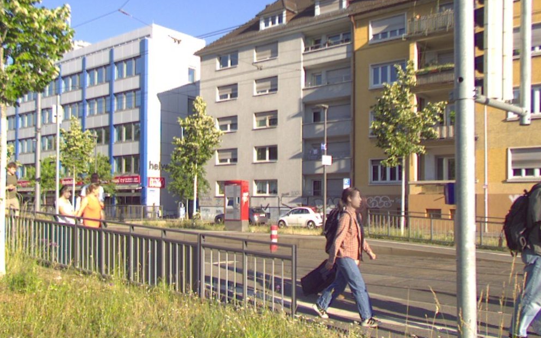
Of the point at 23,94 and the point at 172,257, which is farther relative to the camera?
the point at 23,94

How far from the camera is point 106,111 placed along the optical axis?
205 feet

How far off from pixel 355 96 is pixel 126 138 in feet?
93.6

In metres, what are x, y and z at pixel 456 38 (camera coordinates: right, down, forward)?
(1.60, -1.10, 5.02)

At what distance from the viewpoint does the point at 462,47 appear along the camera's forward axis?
5.05m

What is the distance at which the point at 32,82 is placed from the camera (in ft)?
24.7

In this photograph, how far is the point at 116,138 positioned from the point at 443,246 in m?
46.1

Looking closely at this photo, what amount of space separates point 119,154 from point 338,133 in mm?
25410

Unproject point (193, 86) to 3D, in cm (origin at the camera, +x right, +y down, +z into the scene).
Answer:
(-867, -888, 6005)

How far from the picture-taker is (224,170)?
47.4 meters

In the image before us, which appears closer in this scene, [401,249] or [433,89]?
[401,249]

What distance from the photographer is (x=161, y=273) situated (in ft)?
24.1

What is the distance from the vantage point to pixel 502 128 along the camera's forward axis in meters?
32.4

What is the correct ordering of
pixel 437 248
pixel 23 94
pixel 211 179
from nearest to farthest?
pixel 23 94, pixel 437 248, pixel 211 179

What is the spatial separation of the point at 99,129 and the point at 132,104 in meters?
6.08

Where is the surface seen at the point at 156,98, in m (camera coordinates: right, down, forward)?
(-11.82, -7.12, 55.23)

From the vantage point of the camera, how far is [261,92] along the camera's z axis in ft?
150

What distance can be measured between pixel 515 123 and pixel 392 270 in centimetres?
2346

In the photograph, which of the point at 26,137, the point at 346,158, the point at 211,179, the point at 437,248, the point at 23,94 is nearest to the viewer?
the point at 23,94

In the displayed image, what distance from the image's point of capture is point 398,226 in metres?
18.3

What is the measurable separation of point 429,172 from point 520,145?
6.42 m

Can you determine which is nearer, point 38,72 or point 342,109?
point 38,72

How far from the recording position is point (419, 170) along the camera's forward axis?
37.6 m
